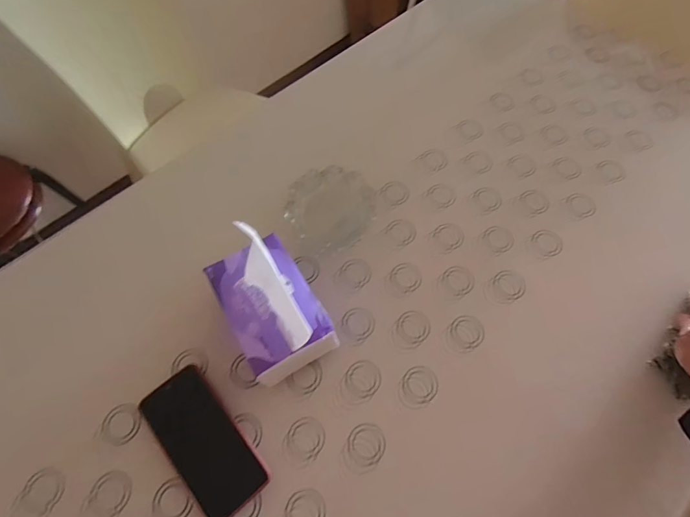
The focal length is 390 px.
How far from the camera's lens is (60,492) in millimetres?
436

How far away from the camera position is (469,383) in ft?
2.013

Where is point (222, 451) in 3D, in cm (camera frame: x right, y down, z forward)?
(-13.6, 21.4, 44.0)

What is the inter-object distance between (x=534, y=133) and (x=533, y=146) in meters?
0.028

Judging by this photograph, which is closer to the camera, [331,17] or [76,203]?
[76,203]

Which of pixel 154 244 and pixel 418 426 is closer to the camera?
pixel 418 426

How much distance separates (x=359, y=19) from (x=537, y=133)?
1076 mm

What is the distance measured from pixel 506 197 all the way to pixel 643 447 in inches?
14.95

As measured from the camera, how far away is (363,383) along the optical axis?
1.596 ft

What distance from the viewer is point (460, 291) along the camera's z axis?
539 millimetres

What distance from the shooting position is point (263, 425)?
463 mm

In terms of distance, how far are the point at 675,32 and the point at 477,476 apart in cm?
92.4

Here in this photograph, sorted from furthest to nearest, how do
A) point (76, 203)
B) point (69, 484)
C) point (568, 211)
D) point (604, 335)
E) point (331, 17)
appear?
point (331, 17) → point (76, 203) → point (568, 211) → point (604, 335) → point (69, 484)

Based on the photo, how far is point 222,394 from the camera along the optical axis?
47.9 centimetres

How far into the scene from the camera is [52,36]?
782 mm

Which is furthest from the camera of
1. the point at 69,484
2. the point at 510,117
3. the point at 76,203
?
the point at 76,203

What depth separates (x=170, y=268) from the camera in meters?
0.691

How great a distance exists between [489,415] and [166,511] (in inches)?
17.58

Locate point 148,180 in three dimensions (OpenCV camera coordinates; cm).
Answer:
(-33.2, -13.3, 67.5)

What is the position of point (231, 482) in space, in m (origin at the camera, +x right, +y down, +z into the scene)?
(-0.122, 0.241, 0.428)

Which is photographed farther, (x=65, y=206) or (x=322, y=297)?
(x=65, y=206)

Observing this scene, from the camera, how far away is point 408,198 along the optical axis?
605mm

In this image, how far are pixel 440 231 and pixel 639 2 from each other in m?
0.696
